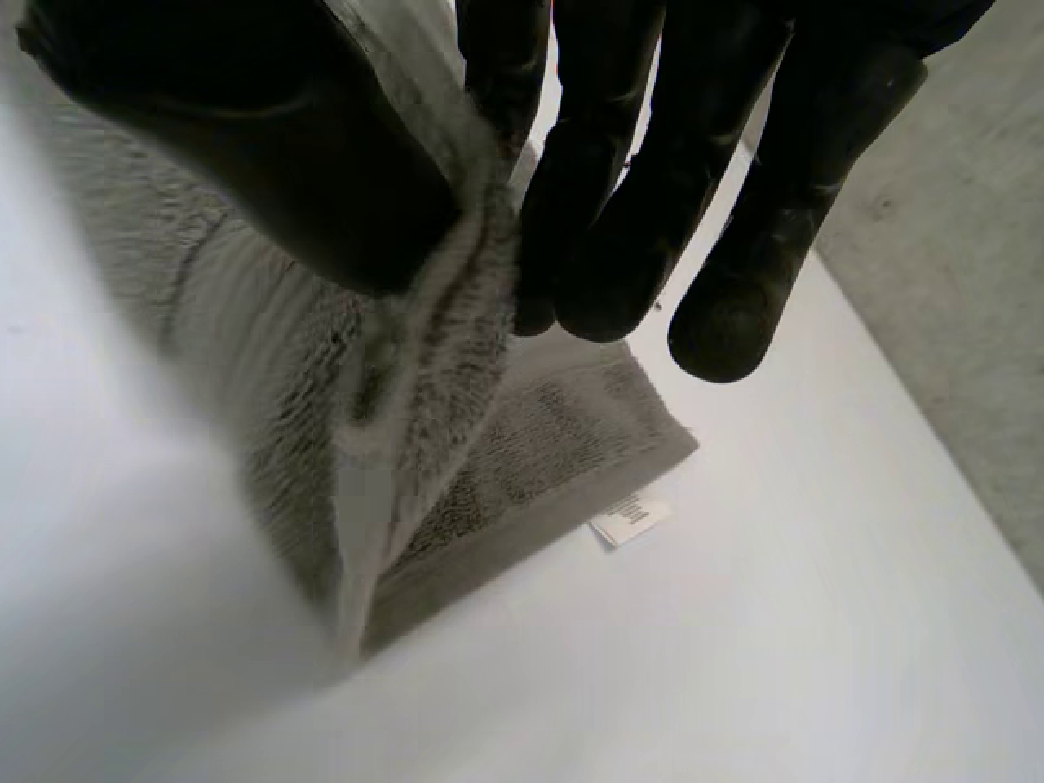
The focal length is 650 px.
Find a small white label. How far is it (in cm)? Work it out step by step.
Position in the image: (628, 519)
Edge pixels: (620, 500), (640, 534)
Apparent size = √((640 - 620)² + (534 - 500)²) = 39 px
Physical size ≈ 1.9 cm
Depth = focal length · physical size / apparent size = 650 · 1.9 / 39 = 31.7 cm
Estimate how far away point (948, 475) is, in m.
0.595
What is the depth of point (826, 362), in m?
0.554
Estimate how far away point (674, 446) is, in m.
0.374
